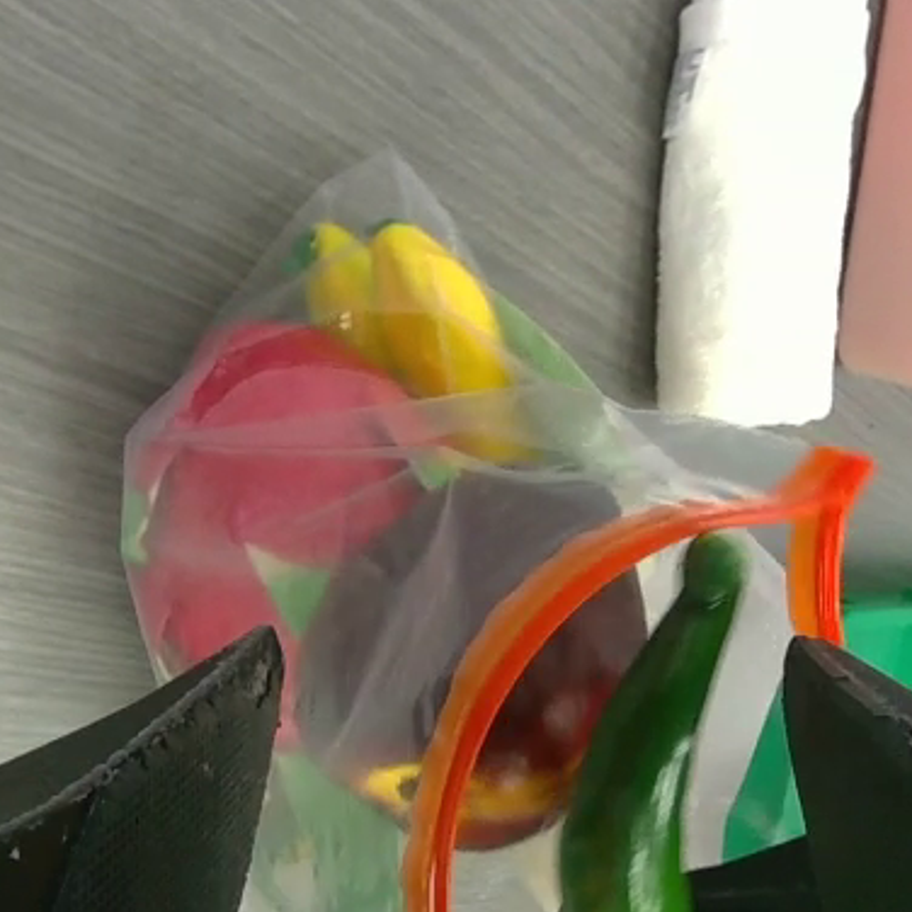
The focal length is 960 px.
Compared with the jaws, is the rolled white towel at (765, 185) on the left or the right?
Right.
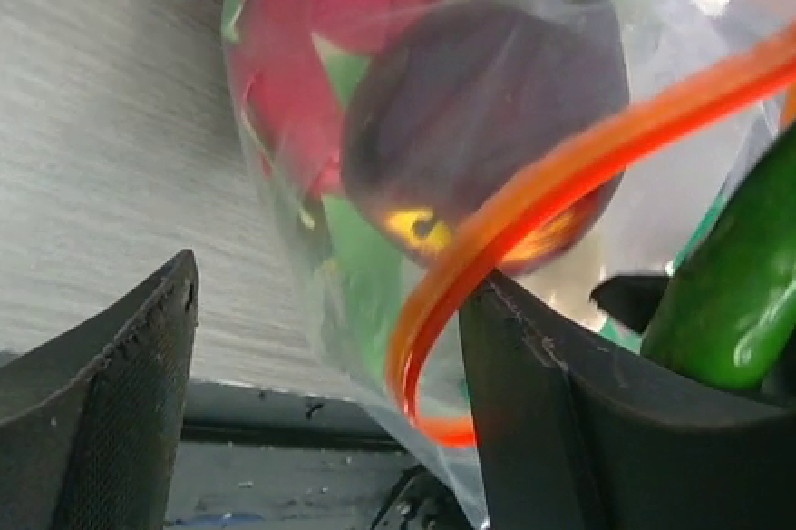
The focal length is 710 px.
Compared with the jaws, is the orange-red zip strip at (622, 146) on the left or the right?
Right.
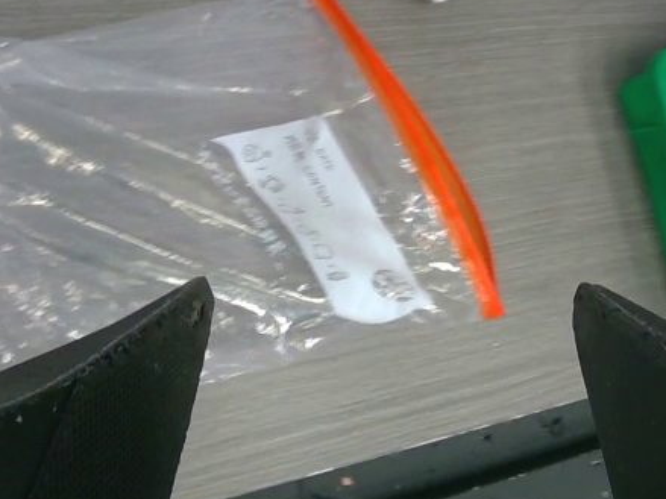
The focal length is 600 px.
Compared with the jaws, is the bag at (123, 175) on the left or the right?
Left.
